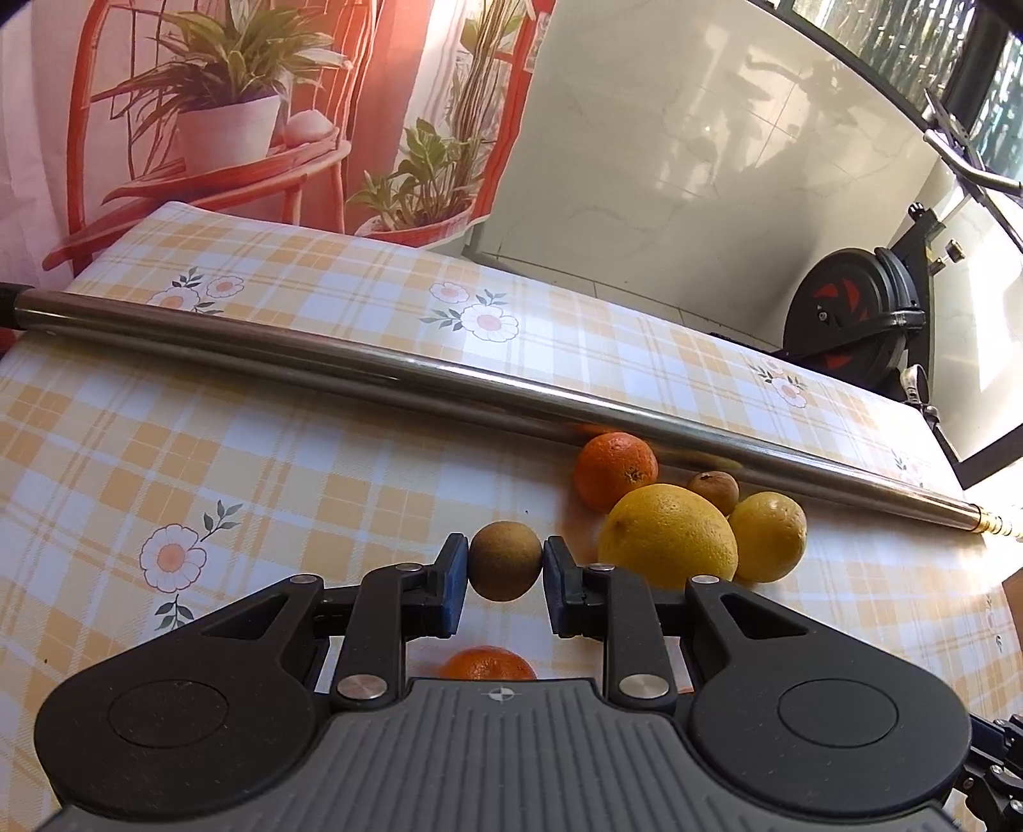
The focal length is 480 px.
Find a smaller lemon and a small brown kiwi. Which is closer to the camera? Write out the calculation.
Smaller lemon: at (768, 524), depth ≈ 20.4 cm
Small brown kiwi: at (506, 553), depth ≈ 13.9 cm
Depths: 13.9 < 20.4
Answer: small brown kiwi
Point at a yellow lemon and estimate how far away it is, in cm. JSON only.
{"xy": [662, 532], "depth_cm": 17.1}
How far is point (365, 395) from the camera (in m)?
0.226
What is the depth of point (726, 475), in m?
0.234
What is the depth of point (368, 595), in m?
0.086
